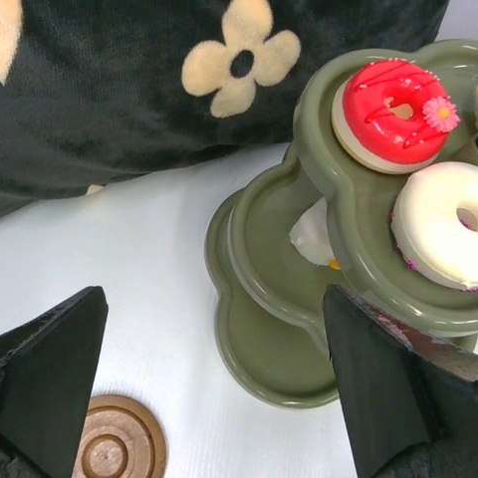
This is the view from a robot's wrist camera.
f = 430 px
Knock the white donut at [466, 258] into the red donut at [393, 139]: which way does the red donut at [393, 139] go on camera, right or left? -> Left.
Pushed sideways the long way to the frame's border, which border does the white donut at [466, 258] hit, left or right? -> Left.
